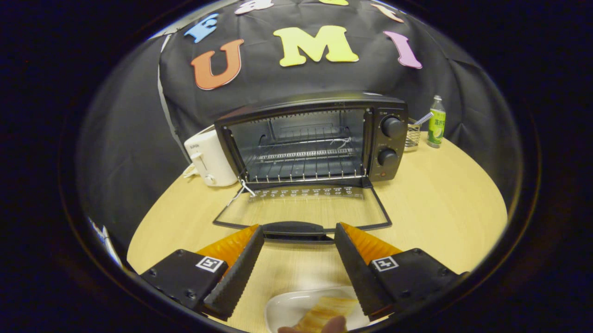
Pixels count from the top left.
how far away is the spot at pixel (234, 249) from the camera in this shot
9.0 centimeters

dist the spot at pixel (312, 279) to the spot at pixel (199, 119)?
84.0 centimeters

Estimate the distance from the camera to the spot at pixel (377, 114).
18.9 centimeters

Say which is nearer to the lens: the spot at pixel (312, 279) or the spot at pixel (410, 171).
the spot at pixel (312, 279)

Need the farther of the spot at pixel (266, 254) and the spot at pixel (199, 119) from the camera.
the spot at pixel (199, 119)

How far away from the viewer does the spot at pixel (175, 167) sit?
64.1 centimeters

